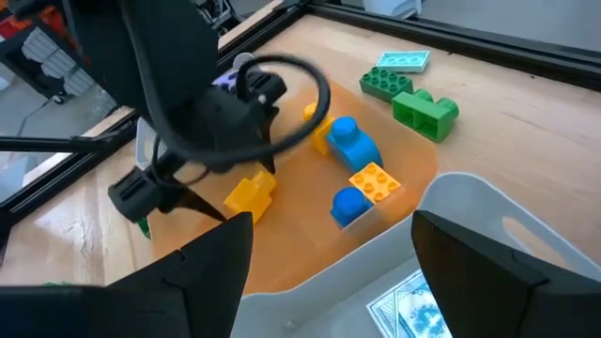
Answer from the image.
Horizontally, the orange tray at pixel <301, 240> is offset from the gripper to the left.
Lining the jaws up with the green brick at pixel <382, 84> requires a translation of 3.6 in right and 1.0 in up.
To line the gripper up with the yellow brick at pixel <372, 181>, it needs to move 2.3 in right.
